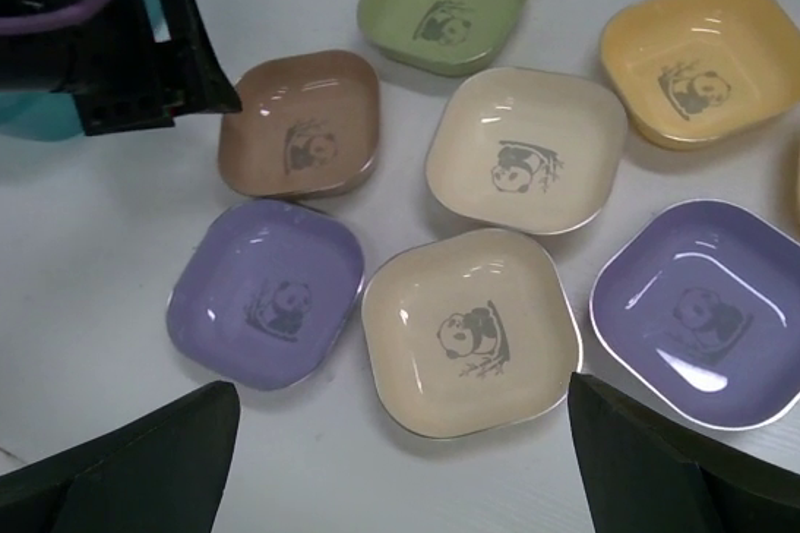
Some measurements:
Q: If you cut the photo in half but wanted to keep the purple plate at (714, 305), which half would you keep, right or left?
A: right
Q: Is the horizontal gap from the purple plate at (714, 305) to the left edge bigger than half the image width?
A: yes
